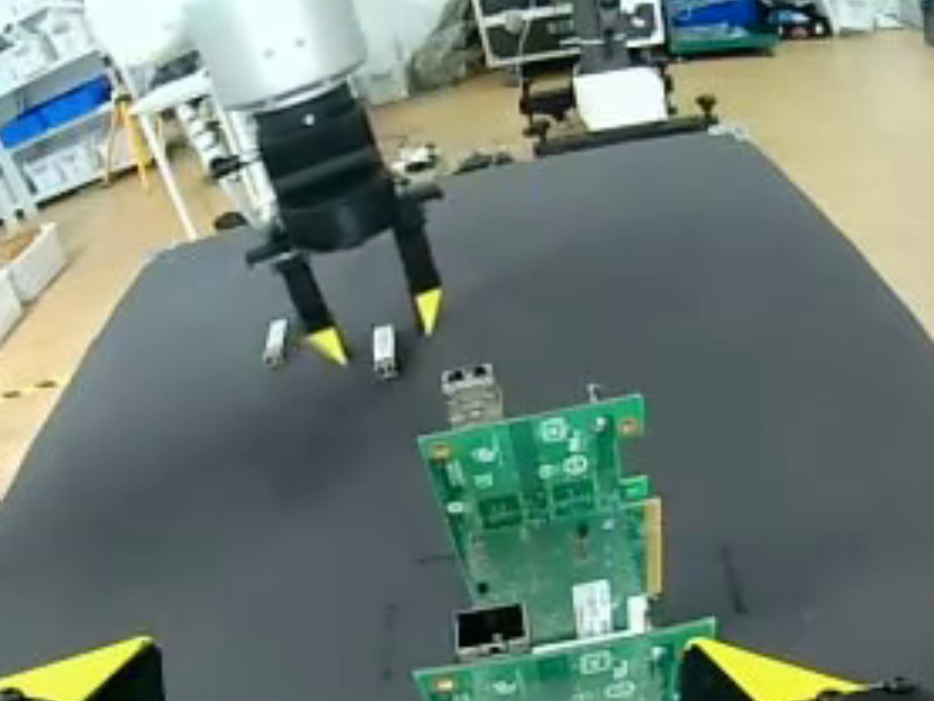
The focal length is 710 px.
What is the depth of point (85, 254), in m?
3.171
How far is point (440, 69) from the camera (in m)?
3.495
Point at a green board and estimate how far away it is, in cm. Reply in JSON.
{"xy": [554, 534], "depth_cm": 22.8}
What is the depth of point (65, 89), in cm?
340.4
